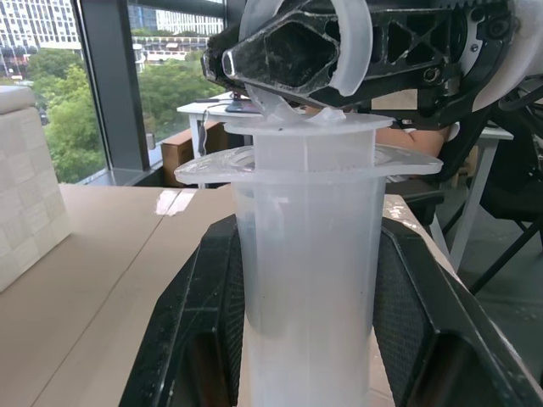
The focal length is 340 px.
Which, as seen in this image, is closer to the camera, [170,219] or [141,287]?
[141,287]

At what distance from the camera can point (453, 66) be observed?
101 mm

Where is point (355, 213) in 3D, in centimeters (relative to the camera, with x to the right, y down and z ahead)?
(1.9, 0.2, 7.6)

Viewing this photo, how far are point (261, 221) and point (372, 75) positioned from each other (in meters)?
0.047

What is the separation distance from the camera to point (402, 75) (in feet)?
0.303

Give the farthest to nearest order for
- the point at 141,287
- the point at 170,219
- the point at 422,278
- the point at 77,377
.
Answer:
the point at 170,219 → the point at 141,287 → the point at 77,377 → the point at 422,278

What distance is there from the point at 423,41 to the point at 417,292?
0.231ft

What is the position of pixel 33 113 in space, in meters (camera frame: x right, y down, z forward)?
(-0.274, -0.106, 0.380)

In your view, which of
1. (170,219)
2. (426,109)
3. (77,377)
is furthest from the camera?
(170,219)

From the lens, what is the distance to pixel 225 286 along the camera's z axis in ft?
0.221

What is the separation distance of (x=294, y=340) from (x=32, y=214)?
0.416 m

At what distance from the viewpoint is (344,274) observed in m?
0.079

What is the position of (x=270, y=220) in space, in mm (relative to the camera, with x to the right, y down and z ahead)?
(0, 4, 77)

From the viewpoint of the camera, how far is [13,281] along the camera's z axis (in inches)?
13.66

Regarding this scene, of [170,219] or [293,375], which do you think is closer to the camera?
[293,375]

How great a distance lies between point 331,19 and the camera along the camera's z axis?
3.02 inches

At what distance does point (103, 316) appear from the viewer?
310mm

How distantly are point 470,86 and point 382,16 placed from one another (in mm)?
44

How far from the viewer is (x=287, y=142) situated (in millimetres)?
73

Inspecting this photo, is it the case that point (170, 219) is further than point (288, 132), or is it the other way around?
point (170, 219)

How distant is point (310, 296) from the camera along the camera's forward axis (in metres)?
0.080

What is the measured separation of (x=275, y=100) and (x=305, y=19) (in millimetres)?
19
